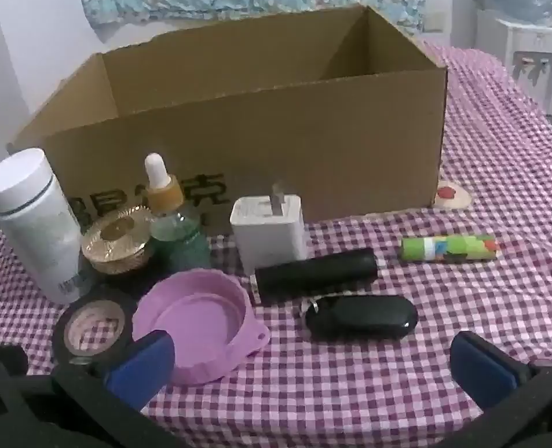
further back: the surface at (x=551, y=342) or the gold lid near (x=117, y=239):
the gold lid near (x=117, y=239)
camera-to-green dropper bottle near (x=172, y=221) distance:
34 cm
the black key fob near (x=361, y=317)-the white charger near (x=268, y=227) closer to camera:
the black key fob
